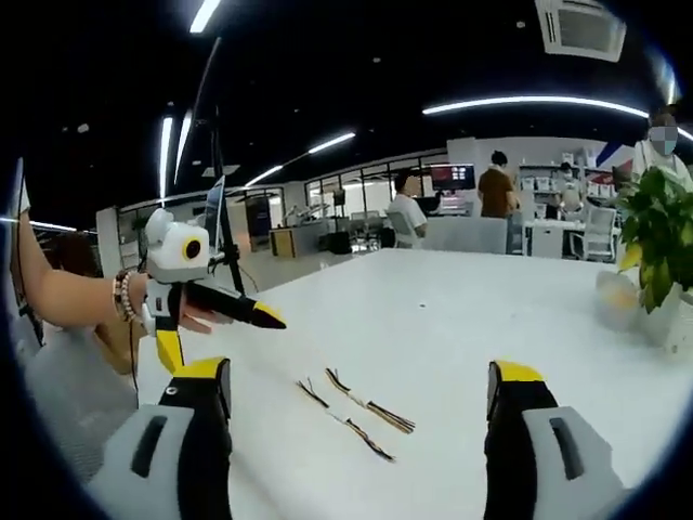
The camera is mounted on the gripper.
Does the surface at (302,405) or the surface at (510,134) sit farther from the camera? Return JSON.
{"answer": "surface at (510,134)"}

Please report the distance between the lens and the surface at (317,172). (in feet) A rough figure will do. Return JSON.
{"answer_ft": 19}

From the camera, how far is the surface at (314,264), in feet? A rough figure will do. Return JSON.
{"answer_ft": 14}

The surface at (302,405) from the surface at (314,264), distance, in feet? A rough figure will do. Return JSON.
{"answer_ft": 13}

